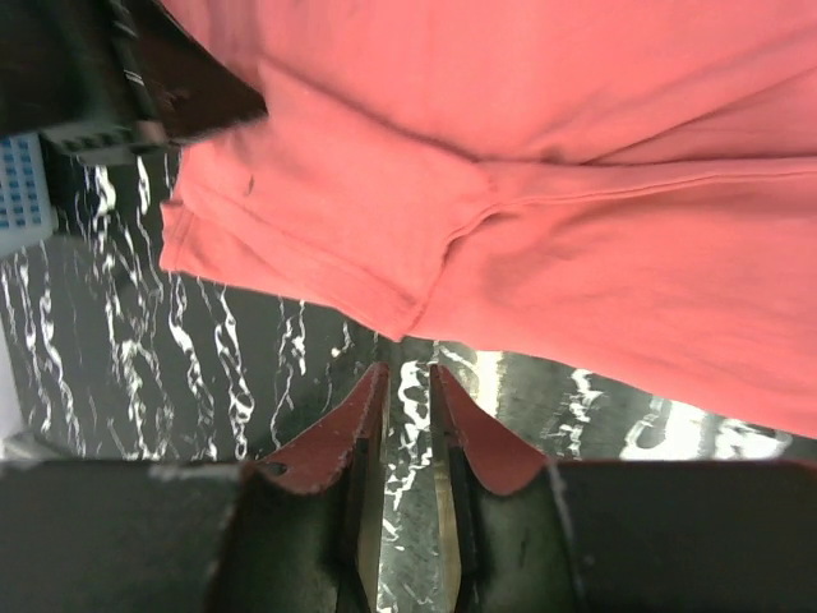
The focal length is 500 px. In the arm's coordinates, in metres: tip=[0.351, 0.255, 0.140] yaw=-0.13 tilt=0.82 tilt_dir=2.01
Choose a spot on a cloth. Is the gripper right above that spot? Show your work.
Cloth: at (575, 181)
Where the gripper would land: (528, 309)
Gap right in the image ≈ 0.020 m
Gap up in the image ≈ 0.061 m
Image right, in the arm's axes = (cos(yaw), sin(yaw)) = (cos(-0.13), sin(-0.13)) = (0.992, -0.130)
Image up, in the arm's axes = (-sin(yaw), cos(yaw)) = (0.130, 0.992)
Move = gap right · image right + gap up · image up = 0.020 · (0.992, -0.130) + 0.061 · (0.130, 0.992) = (0.028, 0.058) m
Target = tip + move = (0.351, 0.255) + (0.028, 0.058) = (0.379, 0.313) m
Distance to move = √(0.028² + 0.058²) = 0.064 m
Lined up (within 0.02 m)? 0.064 ≥ 0.02, so no
